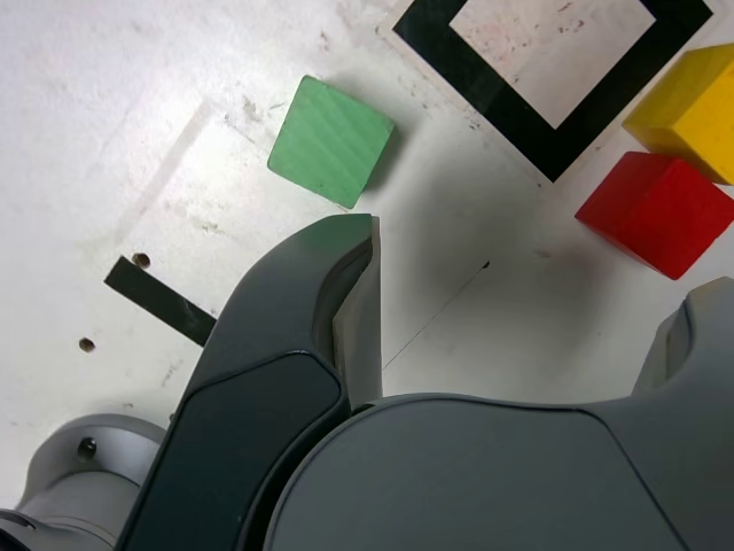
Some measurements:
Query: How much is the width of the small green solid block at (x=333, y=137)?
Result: 3.9 centimeters.
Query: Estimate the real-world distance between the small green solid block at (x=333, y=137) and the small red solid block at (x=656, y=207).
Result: 13.9 centimeters.
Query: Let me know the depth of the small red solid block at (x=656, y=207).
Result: 18.9 centimeters.
